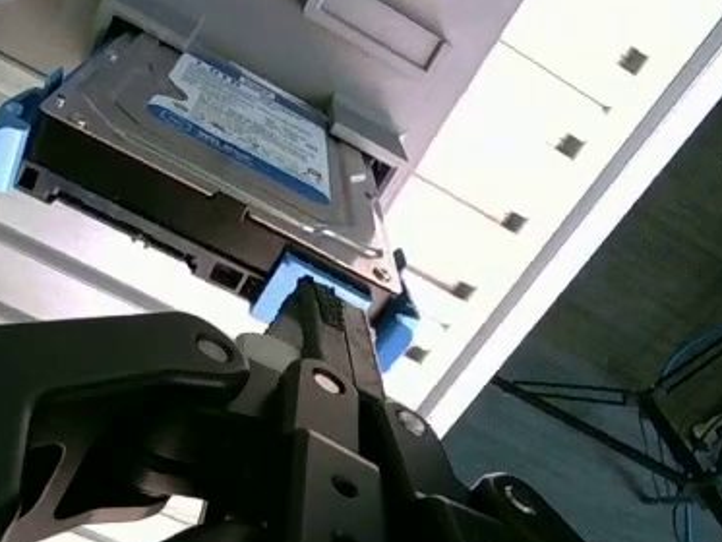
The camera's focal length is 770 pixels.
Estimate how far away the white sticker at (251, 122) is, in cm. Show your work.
Real size ≈ 5.7 cm
Endpoints: (171, 79), (328, 163)
Apparent size = √((328 − 171)² + (163 − 79)²) = 178 px
Depth = focal length × real size / apparent size = 770 × 5.7 / 178 = 24.7 cm
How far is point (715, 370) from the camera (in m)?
1.296
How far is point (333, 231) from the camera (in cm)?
20.4
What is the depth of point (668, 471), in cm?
103.9
